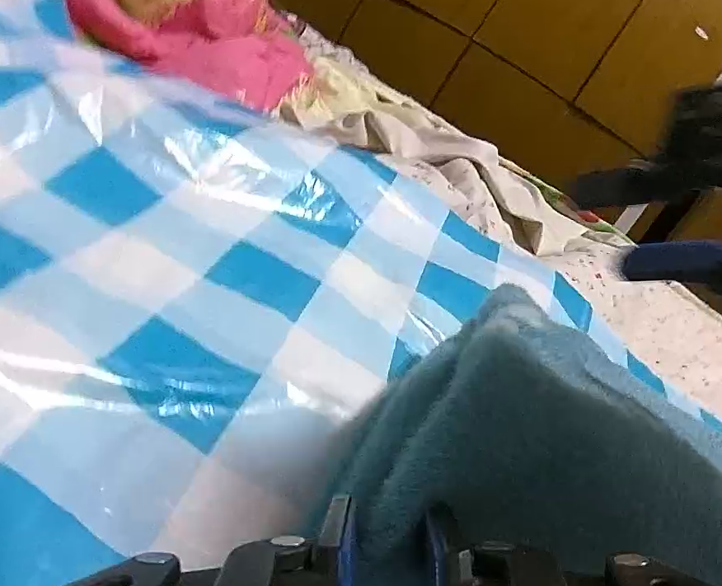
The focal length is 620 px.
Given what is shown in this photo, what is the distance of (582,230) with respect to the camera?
1.02 m

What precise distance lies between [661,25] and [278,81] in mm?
1774

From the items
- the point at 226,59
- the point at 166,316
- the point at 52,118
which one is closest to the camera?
the point at 166,316

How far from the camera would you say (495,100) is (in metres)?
2.06

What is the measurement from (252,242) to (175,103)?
0.445 ft

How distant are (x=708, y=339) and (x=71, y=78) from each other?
3.225ft

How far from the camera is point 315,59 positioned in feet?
3.35

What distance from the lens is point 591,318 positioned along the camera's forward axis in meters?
0.53

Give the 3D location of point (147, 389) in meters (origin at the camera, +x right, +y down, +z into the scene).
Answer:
(-0.079, 0.034, 0.217)

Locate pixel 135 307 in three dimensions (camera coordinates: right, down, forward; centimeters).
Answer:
(-9.8, 0.4, 25.6)

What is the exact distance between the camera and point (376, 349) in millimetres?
337

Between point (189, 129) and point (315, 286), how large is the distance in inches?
5.50

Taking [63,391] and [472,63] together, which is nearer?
[63,391]

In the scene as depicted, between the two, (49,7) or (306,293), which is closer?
(306,293)

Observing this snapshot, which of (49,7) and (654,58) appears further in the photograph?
(654,58)

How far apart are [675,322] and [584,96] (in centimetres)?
136.5

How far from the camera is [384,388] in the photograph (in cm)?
31.1

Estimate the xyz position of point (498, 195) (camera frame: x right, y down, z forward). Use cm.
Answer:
(17.0, -12.4, 75.6)

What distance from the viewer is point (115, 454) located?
0.19 meters

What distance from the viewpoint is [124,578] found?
0.08m

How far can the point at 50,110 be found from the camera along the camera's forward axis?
324 mm

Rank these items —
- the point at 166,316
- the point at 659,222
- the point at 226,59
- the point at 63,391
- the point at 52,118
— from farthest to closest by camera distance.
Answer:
the point at 659,222 → the point at 226,59 → the point at 52,118 → the point at 166,316 → the point at 63,391

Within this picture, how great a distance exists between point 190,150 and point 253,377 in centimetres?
18.9
